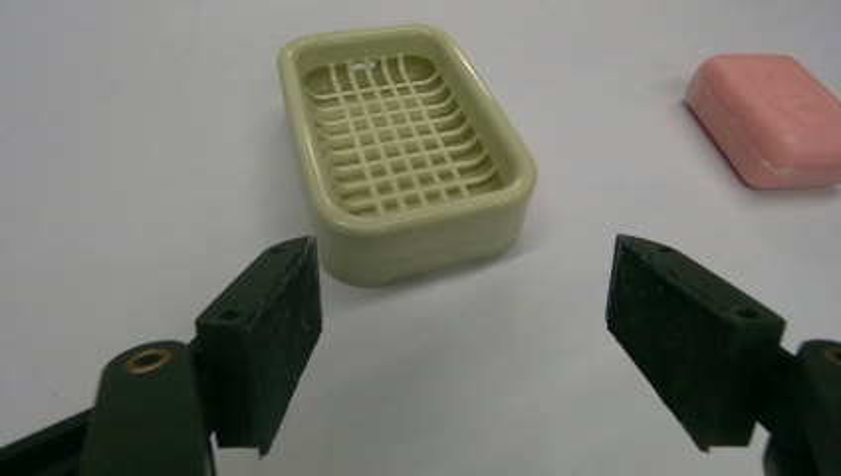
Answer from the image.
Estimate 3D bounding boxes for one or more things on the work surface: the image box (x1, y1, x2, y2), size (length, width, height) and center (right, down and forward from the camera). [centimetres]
1. green plastic soap dish: [278, 26, 536, 286]; [12.2, 8.4, 3.2]; [-1.1, -4.2, 18.9] cm

